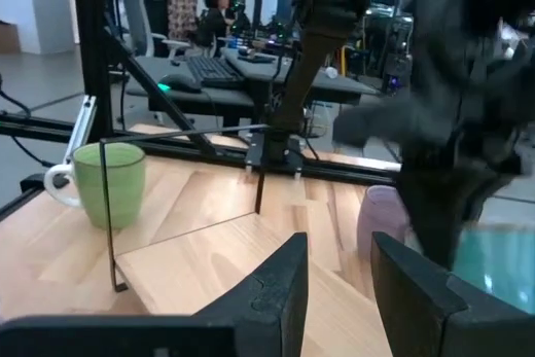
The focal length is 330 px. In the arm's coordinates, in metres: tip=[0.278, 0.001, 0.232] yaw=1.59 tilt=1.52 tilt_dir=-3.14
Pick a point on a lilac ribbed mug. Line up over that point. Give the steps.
Lilac ribbed mug: at (383, 214)
Going straight down, the gripper lands: below the picture
Offset right in the picture ≈ 0.123 m
Offset up in the picture ≈ 0.333 m
Picture right, in the arm's axes = (cos(yaw), sin(yaw)) = (cos(1.59), sin(1.59)) = (-0.019, 1.000)
Picture up, in the arm's axes = (-sin(yaw), cos(yaw)) = (-1.000, -0.019)
Move = offset right · picture right + offset up · picture up = 0.123 · (-0.019, 1.000) + 0.333 · (-1.000, -0.019) = (-0.335, 0.117) m
Target = tip + move = (0.278, 0.001) + (-0.335, 0.117) = (-0.057, 0.118) m
Distance to move = √((-0.335)² + 0.117²) = 0.355 m
Lined up before moving (within 0.02 m)? 0.355 ≥ 0.02, so no
